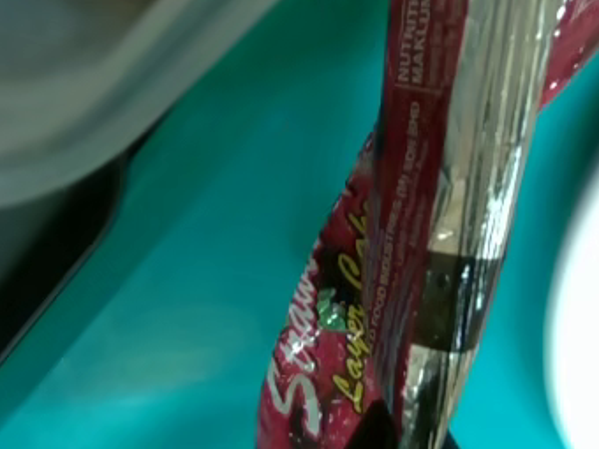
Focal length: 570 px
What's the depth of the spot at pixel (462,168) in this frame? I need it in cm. Maybe 6.0 cm.
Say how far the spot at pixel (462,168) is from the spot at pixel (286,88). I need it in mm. It's about 86 mm.
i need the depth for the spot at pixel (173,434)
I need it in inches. About 6.8 in from the camera.
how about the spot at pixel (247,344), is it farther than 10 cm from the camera yes
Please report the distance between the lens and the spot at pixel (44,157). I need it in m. Roughly 0.143 m.
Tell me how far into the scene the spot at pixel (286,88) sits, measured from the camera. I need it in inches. 5.5 in, roughly.
